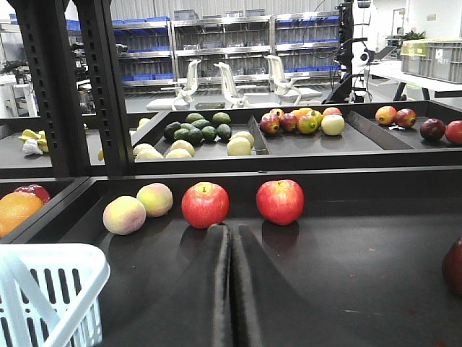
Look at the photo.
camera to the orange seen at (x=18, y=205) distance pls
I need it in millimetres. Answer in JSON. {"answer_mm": 718}
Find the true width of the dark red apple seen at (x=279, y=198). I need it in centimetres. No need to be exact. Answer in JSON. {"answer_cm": 9}
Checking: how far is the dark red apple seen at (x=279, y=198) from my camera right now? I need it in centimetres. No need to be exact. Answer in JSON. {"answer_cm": 70}
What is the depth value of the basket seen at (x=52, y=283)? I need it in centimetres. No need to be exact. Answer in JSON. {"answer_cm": 41}
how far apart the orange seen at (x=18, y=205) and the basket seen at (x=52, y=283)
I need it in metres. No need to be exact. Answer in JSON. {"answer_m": 0.38}
